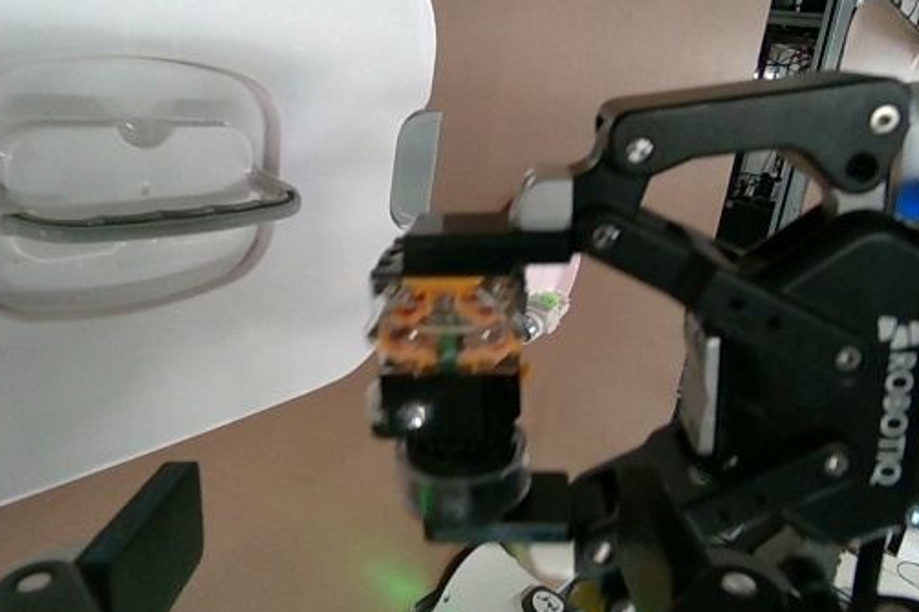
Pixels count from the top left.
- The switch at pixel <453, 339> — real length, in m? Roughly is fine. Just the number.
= 0.04
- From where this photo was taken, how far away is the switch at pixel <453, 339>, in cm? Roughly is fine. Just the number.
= 17
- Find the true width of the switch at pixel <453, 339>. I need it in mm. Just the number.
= 22
